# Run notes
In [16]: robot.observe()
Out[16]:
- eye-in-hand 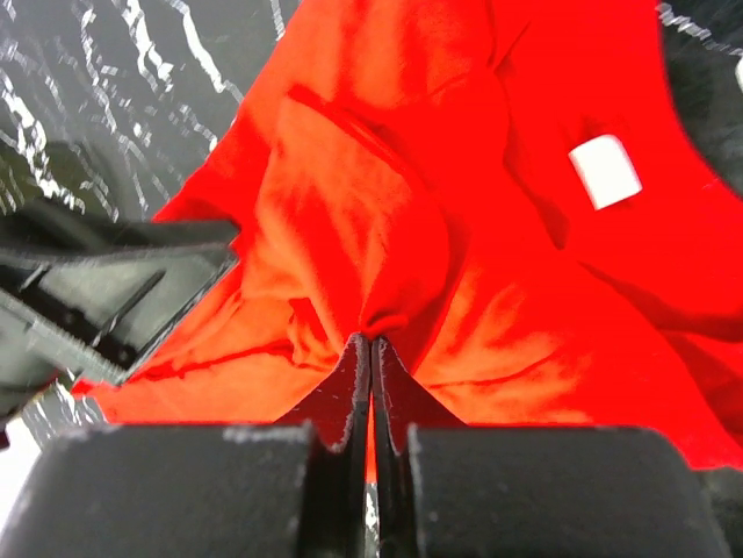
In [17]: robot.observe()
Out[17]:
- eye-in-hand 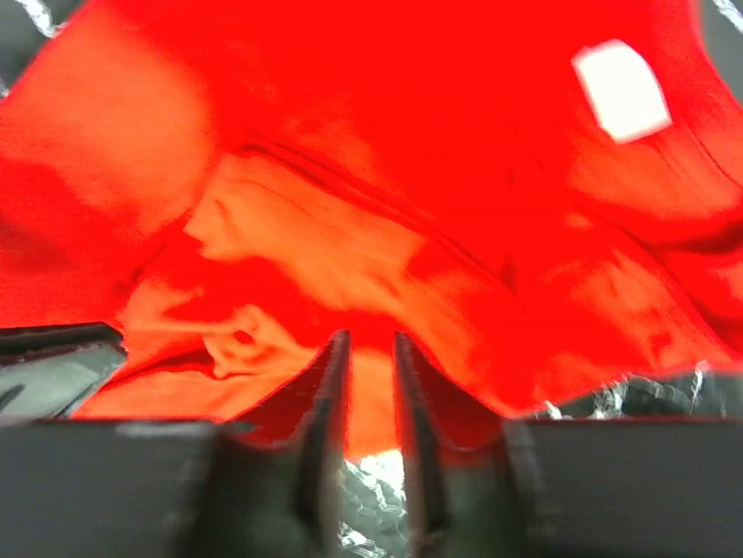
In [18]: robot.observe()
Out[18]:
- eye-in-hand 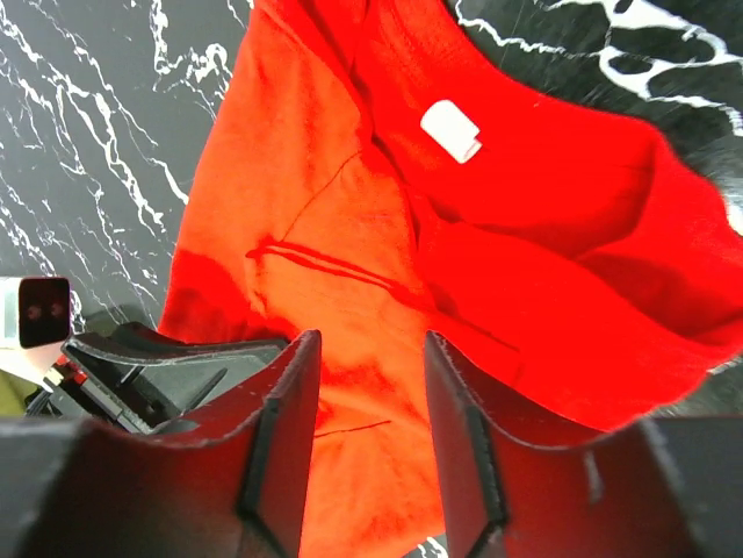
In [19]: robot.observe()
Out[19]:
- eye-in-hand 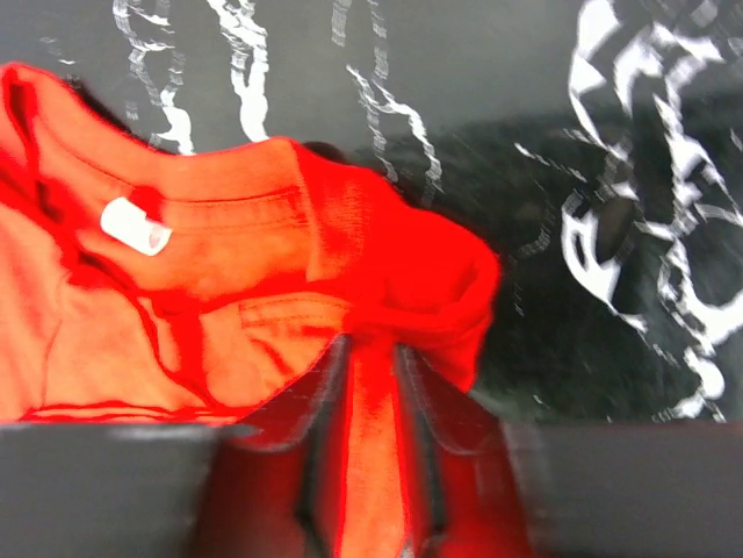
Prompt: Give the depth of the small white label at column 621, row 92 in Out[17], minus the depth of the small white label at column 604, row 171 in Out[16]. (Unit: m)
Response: -0.023 m

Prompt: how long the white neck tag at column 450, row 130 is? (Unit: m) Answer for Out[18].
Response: about 0.029 m

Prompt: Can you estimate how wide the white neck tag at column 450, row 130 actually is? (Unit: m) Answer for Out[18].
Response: about 0.016 m

